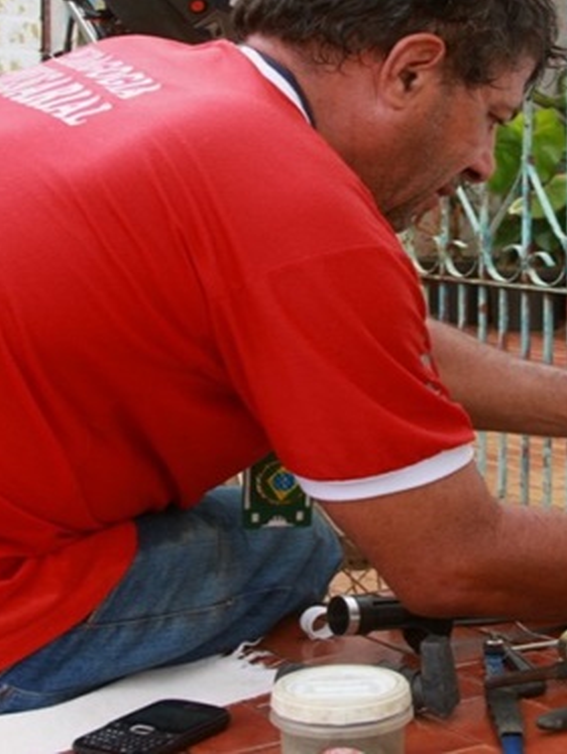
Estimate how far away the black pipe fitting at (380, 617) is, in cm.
233.8
